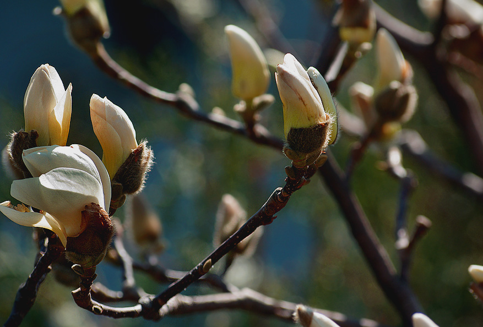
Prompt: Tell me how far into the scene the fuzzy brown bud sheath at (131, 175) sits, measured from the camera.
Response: About 37.2 cm from the camera.

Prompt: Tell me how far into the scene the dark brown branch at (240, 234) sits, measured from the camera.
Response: About 34.6 cm from the camera.

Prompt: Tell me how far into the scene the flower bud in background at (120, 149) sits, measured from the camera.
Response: About 37.5 cm from the camera.

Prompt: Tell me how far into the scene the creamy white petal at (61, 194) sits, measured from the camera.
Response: About 32.1 cm from the camera.

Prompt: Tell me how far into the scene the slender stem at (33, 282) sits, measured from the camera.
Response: About 35.3 cm from the camera.

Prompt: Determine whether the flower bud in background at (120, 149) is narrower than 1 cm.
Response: Nope

